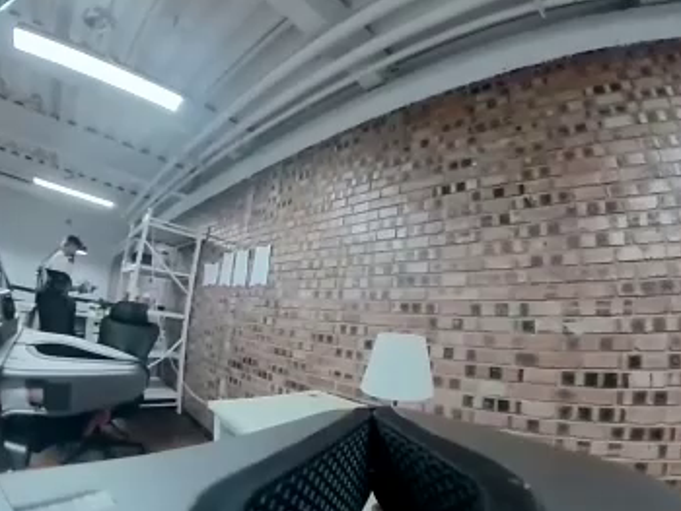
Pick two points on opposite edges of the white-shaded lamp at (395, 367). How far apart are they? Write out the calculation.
True size ≈ 16.6 cm
Endpoints: (368, 367), (429, 367)
Size in the image = 429 - 368 = 61 px
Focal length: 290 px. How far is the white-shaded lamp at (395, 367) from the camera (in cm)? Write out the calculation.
Depth = focal length × true size / size in the image = 290 × 16.6 / 61 = 78.9 cm
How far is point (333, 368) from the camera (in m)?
1.47
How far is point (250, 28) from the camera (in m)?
1.60
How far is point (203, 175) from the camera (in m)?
3.26
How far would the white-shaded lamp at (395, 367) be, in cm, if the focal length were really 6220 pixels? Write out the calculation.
Depth = focal length × true size / size in the image = 6220 × 16.6 / 61 = 1692.7 cm
